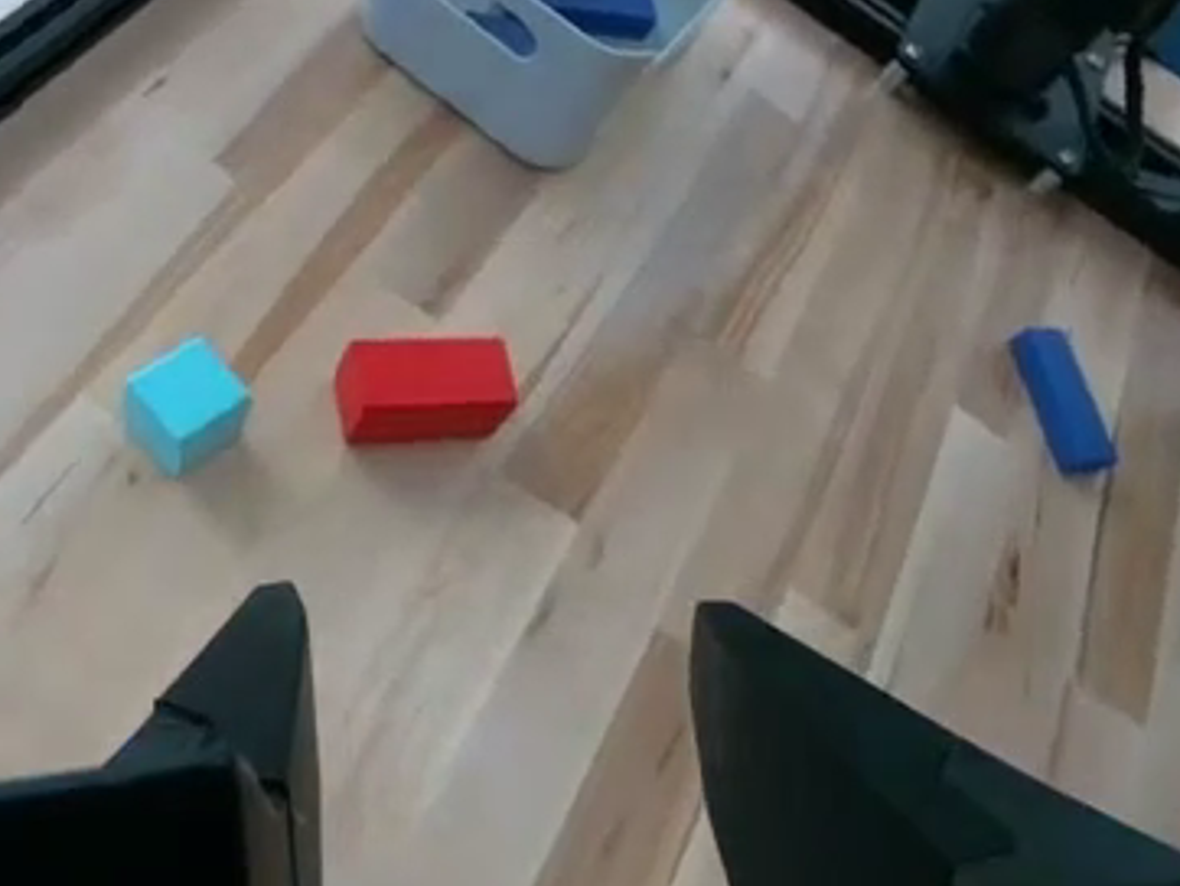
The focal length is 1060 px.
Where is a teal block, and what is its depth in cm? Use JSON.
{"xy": [184, 395], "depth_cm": 35.0}
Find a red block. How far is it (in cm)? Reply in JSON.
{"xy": [422, 392], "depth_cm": 38.1}
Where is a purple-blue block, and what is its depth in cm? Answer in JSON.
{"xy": [1074, 431], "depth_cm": 50.9}
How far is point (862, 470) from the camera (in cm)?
47.1
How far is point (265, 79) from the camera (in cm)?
45.6
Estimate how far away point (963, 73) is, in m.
0.592
